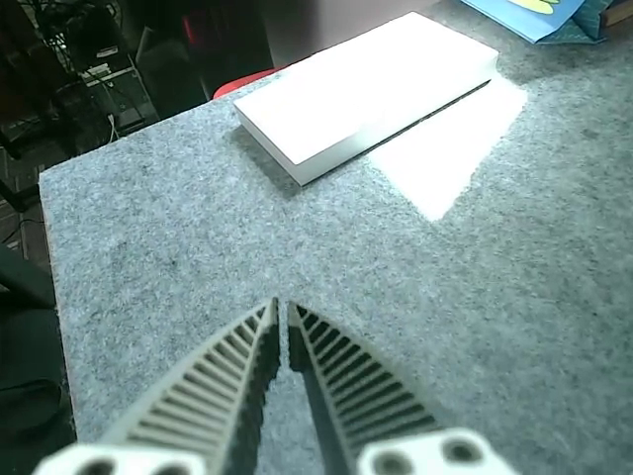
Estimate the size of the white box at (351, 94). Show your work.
True span ≈ 19.0 cm
Opposite edges: (263, 145), (460, 33)
Span in the image = sqrt((460 - 263)^2 + (145 - 33)^2) = 227 px
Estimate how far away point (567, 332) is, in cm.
22.5
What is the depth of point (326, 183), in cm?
31.8
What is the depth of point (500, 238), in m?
0.266
